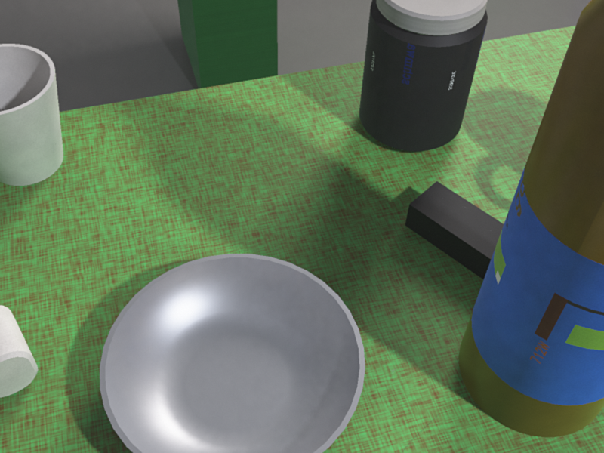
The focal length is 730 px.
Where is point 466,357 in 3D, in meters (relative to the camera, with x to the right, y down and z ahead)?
(0.096, 0.076, 0.423)

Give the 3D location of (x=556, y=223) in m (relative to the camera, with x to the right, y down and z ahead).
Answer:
(0.105, -0.001, 0.301)

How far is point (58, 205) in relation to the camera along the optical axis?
1.694ft

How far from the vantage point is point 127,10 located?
2.214 metres

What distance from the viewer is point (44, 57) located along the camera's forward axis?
19.75 inches

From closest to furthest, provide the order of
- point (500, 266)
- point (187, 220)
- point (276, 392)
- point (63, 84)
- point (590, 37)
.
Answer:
point (590, 37) → point (500, 266) → point (276, 392) → point (187, 220) → point (63, 84)

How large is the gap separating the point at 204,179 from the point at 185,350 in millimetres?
146

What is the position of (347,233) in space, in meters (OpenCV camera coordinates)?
(0.032, 0.005, 0.506)

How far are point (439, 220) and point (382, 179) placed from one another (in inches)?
2.76

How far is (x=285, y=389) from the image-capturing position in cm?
42.4

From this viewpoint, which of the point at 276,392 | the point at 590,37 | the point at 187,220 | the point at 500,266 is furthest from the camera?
the point at 187,220

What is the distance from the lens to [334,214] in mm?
517

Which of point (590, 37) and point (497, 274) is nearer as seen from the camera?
point (590, 37)

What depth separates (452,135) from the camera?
555 millimetres

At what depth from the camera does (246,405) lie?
417 millimetres

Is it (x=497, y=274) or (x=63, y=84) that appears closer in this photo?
(x=497, y=274)

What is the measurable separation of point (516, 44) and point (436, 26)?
0.211 metres

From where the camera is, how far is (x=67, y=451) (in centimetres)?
40.1

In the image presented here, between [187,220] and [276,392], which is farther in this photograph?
[187,220]

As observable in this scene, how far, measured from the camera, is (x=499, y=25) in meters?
2.207

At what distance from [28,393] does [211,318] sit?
11.3cm

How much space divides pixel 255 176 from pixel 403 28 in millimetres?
150

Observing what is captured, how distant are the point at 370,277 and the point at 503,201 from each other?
0.399ft
